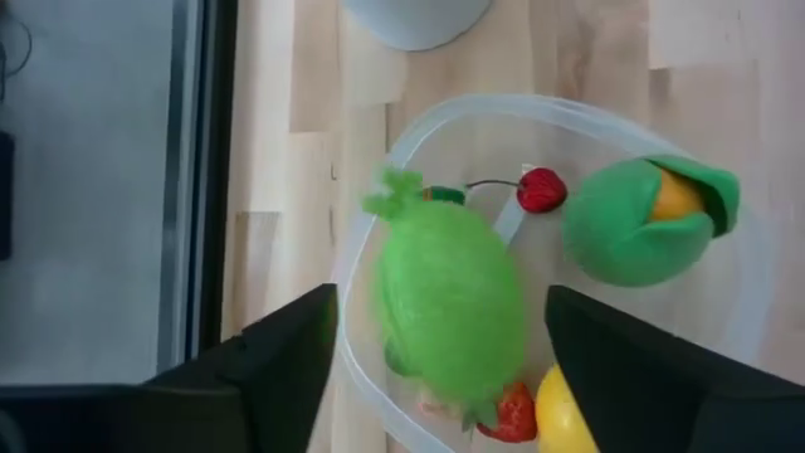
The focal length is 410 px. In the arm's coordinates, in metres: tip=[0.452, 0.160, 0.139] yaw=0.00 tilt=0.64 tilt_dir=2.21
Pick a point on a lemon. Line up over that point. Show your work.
Lemon: pixel (567, 415)
Where the gripper would land: (520, 297)
Offset right in the picture ≈ 0.022 m
Offset up in the picture ≈ -0.061 m
Picture right, in the arm's axes = (cos(yaw), sin(yaw)) = (cos(0.00), sin(0.00)) = (1.000, 0.000)
Picture up, in the arm's axes = (-sin(yaw), cos(yaw)) = (0.000, 1.000)
Move = offset right · picture right + offset up · picture up = 0.022 · (1.000, 0.000) + (-0.061) · (0.000, 1.000) = (0.022, -0.061) m
Target = tip + move = (0.452, 0.160) + (0.022, -0.061) = (0.474, 0.099) m
Length of the move = √(0.022² + (-0.061)²) = 0.065 m
Lined up before moving (within 0.02 m)? 0.065 ≥ 0.02, so no
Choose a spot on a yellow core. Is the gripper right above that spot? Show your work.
Yellow core: pixel (677, 198)
Where the gripper would land: (520, 297)
Offset right in the picture ≈ 0.070 m
Offset up in the picture ≈ 0.038 m
Picture right, in the arm's axes = (cos(yaw), sin(yaw)) = (cos(0.00), sin(0.00)) = (1.000, 0.000)
Picture up, in the arm's axes = (-sin(yaw), cos(yaw)) = (0.000, 1.000)
Move = offset right · picture right + offset up · picture up = 0.070 · (1.000, 0.000) + 0.038 · (0.000, 1.000) = (0.070, 0.038) m
Target = tip + move = (0.452, 0.160) + (0.070, 0.038) = (0.522, 0.198) m
Length of the move = √(0.070² + 0.038²) = 0.080 m
Lined up (within 0.02 m)? 0.080 ≥ 0.02, so no
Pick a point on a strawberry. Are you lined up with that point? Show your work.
Strawberry: pixel (511, 413)
Where the gripper would land: (520, 297)
Offset right in the picture ≈ -0.010 m
Offset up in the picture ≈ -0.067 m
Picture right, in the arm's axes = (cos(yaw), sin(yaw)) = (cos(0.00), sin(0.00)) = (1.000, 0.000)
Picture up, in the arm's axes = (-sin(yaw), cos(yaw)) = (0.000, 1.000)
Move = offset right · picture right + offset up · picture up = -0.010 · (1.000, 0.000) + (-0.067) · (0.000, 1.000) = (-0.010, -0.067) m
Target = tip + move = (0.452, 0.160) + (-0.010, -0.067) = (0.442, 0.093) m
Length of the move = √((-0.010)² + (-0.067)²) = 0.068 m
Lined up (within 0.02 m)? 0.068 ≥ 0.02, so no
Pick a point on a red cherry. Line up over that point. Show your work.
Red cherry: pixel (541, 190)
Where the gripper would land: (520, 297)
Offset right in the picture ≈ 0.013 m
Offset up in the picture ≈ 0.064 m
Picture right, in the arm's axes = (cos(yaw), sin(yaw)) = (cos(0.00), sin(0.00)) = (1.000, 0.000)
Picture up, in the arm's axes = (-sin(yaw), cos(yaw)) = (0.000, 1.000)
Move = offset right · picture right + offset up · picture up = 0.013 · (1.000, 0.000) + 0.064 · (0.000, 1.000) = (0.013, 0.064) m
Target = tip + move = (0.452, 0.160) + (0.013, 0.064) = (0.465, 0.224) m
Length of the move = √(0.013² + 0.064²) = 0.065 m
Lined up before moving (within 0.02 m)? 0.065 ≥ 0.02, so no
